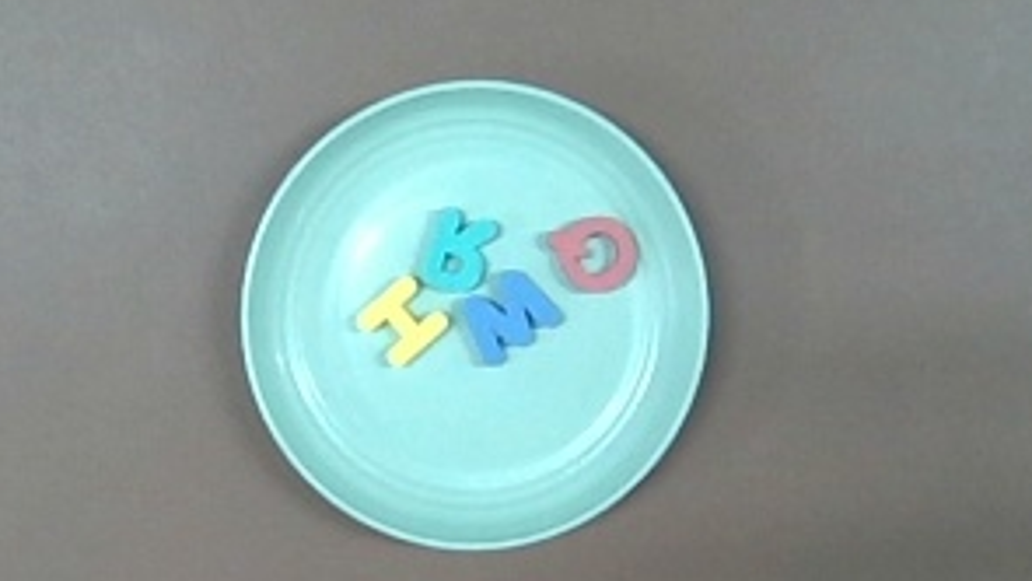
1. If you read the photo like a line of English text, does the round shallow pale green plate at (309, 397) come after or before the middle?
before
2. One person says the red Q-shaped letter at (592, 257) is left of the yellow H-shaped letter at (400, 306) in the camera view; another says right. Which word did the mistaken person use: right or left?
left
